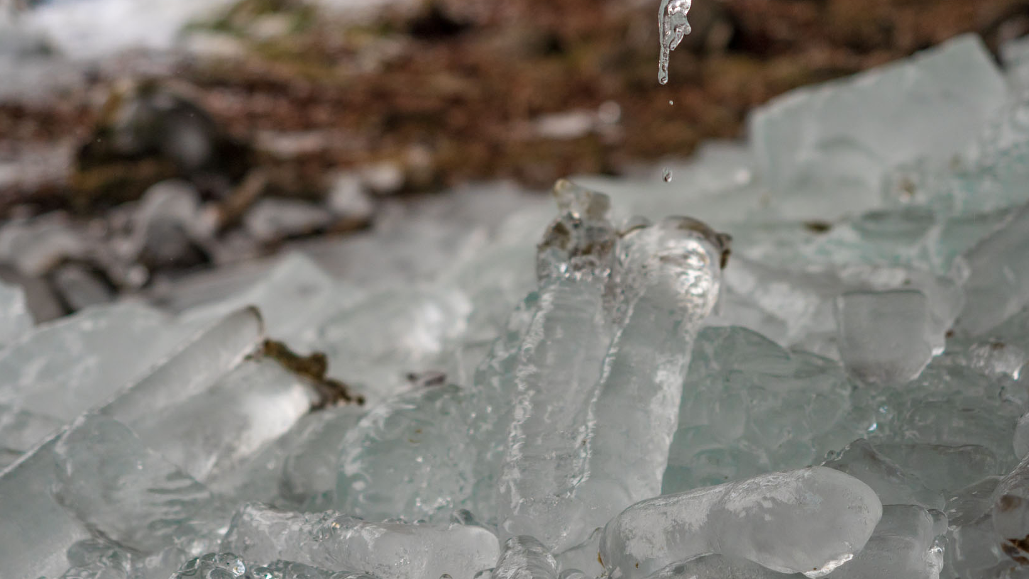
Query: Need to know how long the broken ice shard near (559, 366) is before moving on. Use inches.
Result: roughly 7.1 inches
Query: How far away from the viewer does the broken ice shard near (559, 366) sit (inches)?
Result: roughly 24.0 inches
